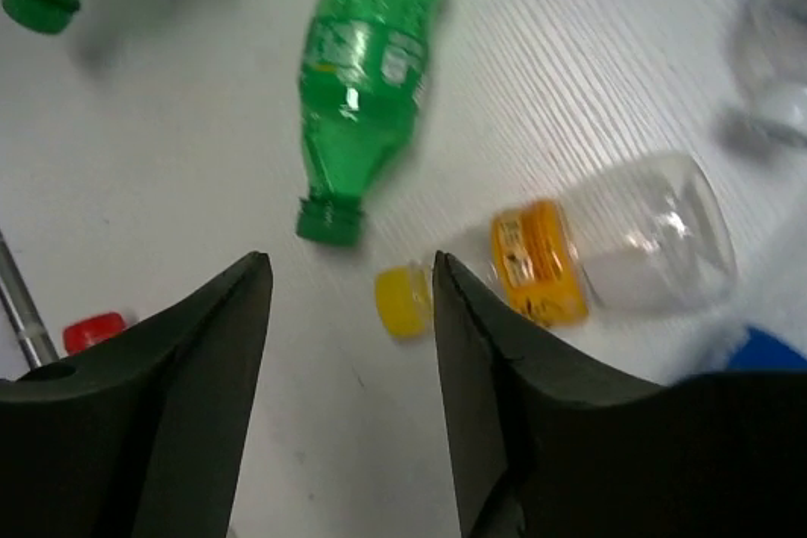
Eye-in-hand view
Which horizontal direction must the orange-label bottle itself travel to be centred in the picture? Return JSON.
Answer:
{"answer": "left"}
Based on the photo, is the orange-label bottle too wide to grip with fingers that open to 50 mm? Return JSON.
Answer:
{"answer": false}
